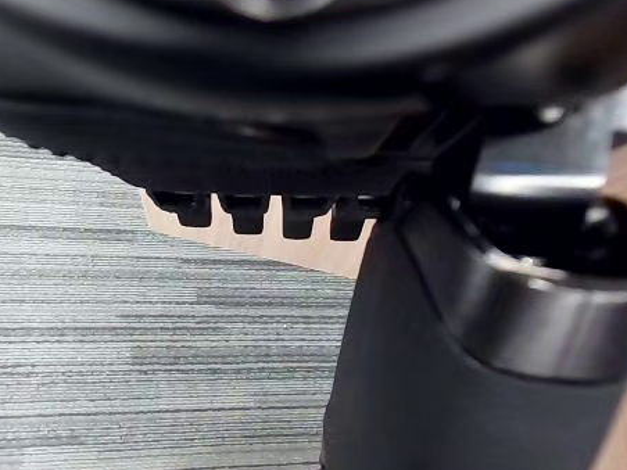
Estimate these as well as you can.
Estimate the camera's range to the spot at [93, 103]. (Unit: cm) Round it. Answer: approximately 5 cm
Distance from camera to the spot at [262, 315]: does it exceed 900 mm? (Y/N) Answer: N
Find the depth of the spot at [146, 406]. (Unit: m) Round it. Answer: approximately 0.46 m
